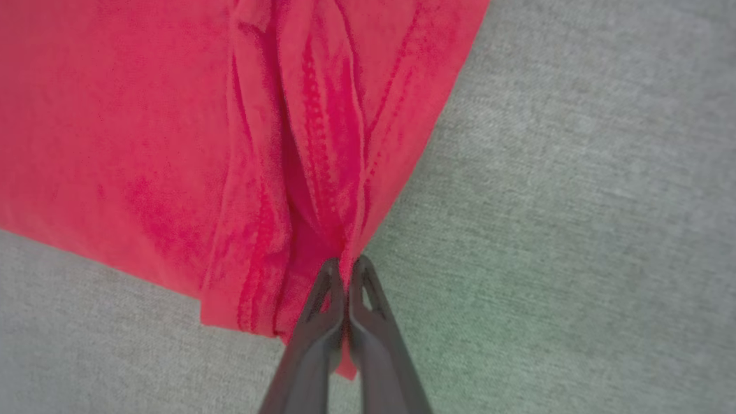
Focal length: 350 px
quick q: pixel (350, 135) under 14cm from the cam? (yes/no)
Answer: Yes.
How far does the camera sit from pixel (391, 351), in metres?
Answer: 0.066m.
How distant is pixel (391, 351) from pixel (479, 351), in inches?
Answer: 2.4in.
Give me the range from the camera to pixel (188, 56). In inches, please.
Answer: 4.2in.
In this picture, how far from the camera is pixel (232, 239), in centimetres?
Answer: 10.8cm.
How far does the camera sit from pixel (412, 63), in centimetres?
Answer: 9.9cm.
